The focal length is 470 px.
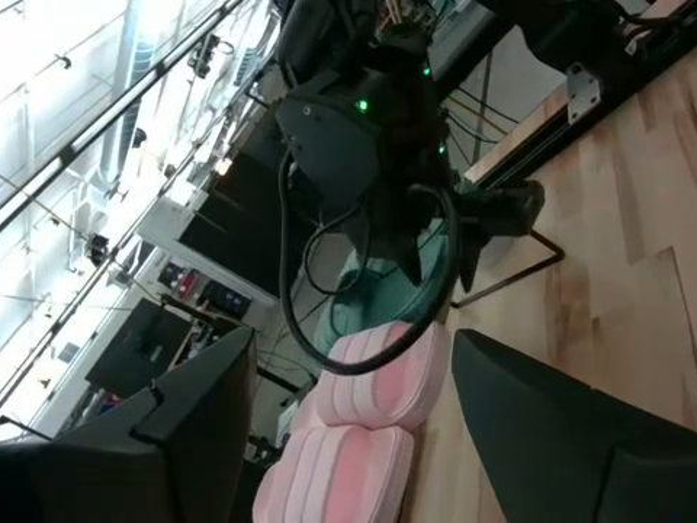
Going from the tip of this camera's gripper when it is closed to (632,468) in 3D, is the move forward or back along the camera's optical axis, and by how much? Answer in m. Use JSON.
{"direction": "back", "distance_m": 0.053}

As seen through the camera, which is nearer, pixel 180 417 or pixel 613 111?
pixel 180 417

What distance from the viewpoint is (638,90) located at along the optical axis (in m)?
0.629

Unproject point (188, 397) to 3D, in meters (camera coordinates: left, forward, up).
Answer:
(0.024, 0.069, -0.020)

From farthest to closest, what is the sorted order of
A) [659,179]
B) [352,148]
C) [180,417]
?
[659,179]
[352,148]
[180,417]

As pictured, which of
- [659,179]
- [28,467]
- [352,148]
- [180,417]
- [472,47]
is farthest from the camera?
[472,47]

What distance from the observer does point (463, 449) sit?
539 mm

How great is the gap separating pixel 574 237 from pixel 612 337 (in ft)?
0.540

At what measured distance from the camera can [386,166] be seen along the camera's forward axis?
301mm

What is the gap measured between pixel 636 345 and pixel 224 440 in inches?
17.90

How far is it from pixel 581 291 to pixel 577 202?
148mm

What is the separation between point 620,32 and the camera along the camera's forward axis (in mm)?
595

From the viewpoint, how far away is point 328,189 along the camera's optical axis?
33.1cm

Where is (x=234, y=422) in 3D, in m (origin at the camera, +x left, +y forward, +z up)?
(0.021, 0.084, -0.029)

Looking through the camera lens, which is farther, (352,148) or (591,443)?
(352,148)

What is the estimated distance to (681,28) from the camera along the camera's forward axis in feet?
1.865

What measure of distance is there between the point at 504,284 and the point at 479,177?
0.835ft

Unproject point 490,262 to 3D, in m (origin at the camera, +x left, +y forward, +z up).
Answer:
(-0.206, 0.711, -0.001)

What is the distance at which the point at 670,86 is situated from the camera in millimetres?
595

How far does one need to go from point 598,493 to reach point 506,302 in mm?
591

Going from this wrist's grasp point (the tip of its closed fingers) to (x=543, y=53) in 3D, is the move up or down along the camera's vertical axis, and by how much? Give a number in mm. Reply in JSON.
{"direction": "up", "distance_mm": 281}

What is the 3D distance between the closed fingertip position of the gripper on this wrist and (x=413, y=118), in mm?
222

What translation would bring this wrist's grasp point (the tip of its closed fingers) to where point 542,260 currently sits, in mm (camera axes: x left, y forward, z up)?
(-241, 503, 21)

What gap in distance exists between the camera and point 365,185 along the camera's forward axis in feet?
1.029

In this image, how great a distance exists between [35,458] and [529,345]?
1.860ft

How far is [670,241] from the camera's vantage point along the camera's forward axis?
468 millimetres

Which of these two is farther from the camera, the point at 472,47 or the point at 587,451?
the point at 472,47
